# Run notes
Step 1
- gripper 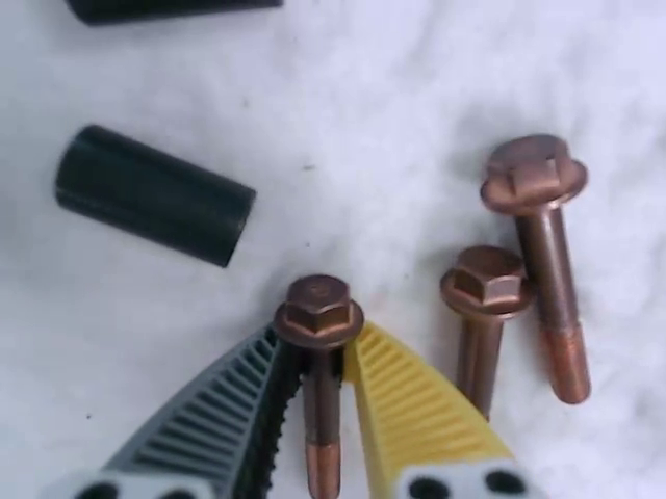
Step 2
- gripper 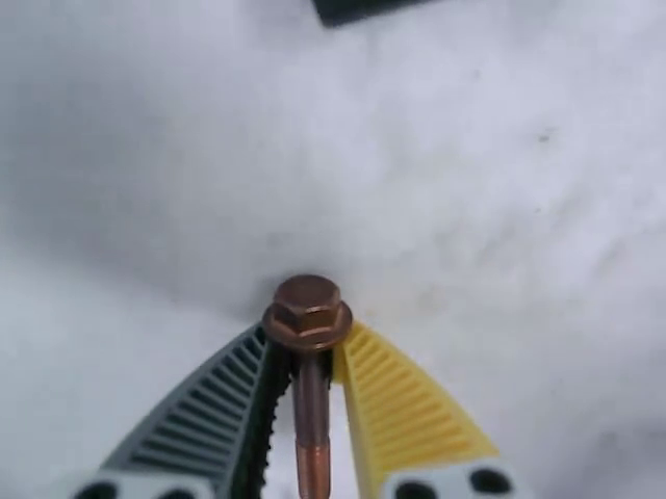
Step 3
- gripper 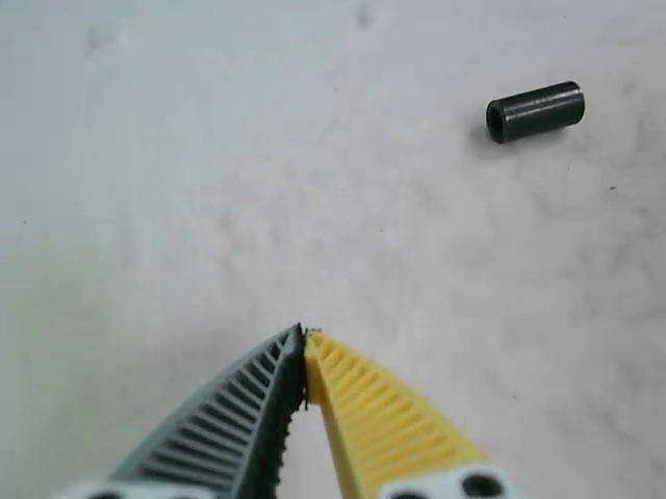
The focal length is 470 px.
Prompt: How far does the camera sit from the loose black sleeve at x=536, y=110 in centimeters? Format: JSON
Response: {"estimate_cm": 18.8}

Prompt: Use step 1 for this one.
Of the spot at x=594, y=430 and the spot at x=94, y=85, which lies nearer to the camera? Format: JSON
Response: {"estimate": "spot at x=94, y=85"}

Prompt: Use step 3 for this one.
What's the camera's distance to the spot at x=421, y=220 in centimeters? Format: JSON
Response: {"estimate_cm": 19.0}

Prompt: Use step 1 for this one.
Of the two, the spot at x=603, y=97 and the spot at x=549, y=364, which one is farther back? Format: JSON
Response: {"estimate": "spot at x=549, y=364"}

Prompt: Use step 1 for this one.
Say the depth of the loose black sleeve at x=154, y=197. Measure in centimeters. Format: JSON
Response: {"estimate_cm": 10.6}

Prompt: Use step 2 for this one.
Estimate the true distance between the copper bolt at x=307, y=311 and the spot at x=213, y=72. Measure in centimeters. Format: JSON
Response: {"estimate_cm": 5.2}

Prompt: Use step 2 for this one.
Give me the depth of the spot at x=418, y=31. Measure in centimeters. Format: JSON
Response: {"estimate_cm": 8.3}

